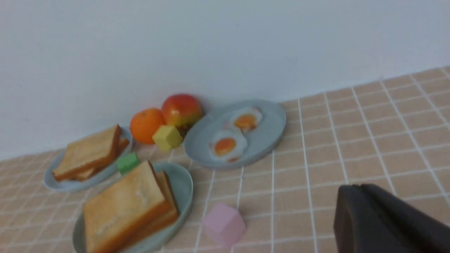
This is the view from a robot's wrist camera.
> What is the depth value of the pink cube? Answer in a sentence.
The depth is 14.6 in.
> Before I do anything, I need to know how wide the pink cube is. Answer in a sentence.
I'd say 1.9 in.
